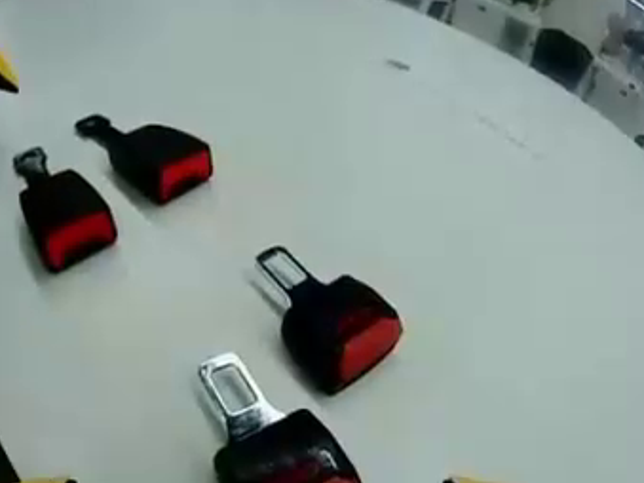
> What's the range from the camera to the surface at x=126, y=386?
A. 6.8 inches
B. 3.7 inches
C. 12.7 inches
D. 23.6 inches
A. 6.8 inches
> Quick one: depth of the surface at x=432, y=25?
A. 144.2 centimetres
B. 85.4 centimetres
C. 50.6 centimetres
B. 85.4 centimetres
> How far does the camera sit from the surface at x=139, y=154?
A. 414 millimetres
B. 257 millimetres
B. 257 millimetres
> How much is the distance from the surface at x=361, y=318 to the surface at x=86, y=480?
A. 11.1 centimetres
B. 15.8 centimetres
B. 15.8 centimetres
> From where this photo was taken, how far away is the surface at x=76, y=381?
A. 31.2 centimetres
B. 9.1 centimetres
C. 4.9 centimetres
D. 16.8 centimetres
D. 16.8 centimetres
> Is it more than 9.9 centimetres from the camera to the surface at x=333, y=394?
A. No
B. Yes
B. Yes
